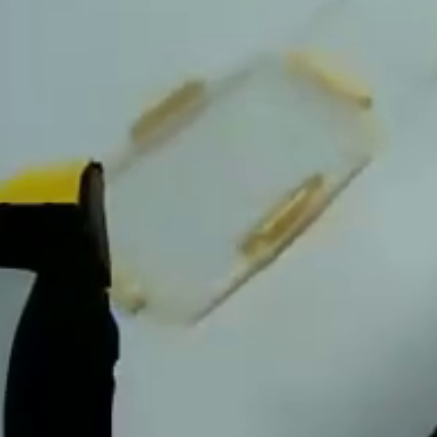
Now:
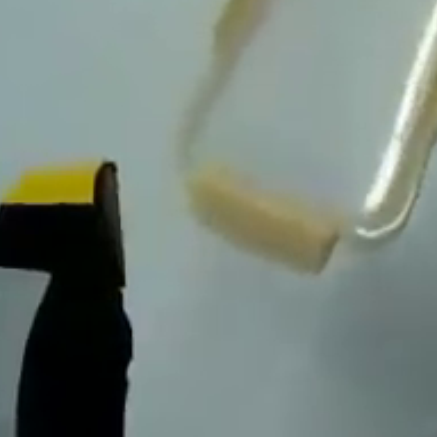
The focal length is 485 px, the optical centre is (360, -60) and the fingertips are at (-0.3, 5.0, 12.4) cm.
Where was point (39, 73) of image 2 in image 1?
[15, 97]
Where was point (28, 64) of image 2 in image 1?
[11, 86]
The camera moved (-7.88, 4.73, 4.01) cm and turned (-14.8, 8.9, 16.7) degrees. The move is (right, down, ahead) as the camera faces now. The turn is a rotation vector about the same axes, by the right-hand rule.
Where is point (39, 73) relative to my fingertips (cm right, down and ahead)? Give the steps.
In image 1: (15, 97)
Lens distortion: too large to triangulate
Depth by eye ≈ 22.4 cm
Right of the camera ≈ -18.3 cm
Down from the camera ≈ 7.6 cm
From the fingertips = (right, down, depth) - fingertips = (-18.3, 7.6, 22.4) - (-0.3, 5.0, 12.4) = (-18.0, 2.6, 10.0) cm
Between the fingers? no
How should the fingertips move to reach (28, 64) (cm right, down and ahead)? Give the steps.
In image 1: (11, 86)
Lens distortion: too large to triangulate
Depth by eye ≈ 22.8 cm
Right of the camera ≈ -19.5 cm
Down from the camera ≈ 7.3 cm
From the fingertips = (right, down, depth) - fingertips = (-19.5, 7.3, 22.8) - (-0.3, 5.0, 12.4) = (-19.2, 2.3, 10.4) cm
Between the fingers? no
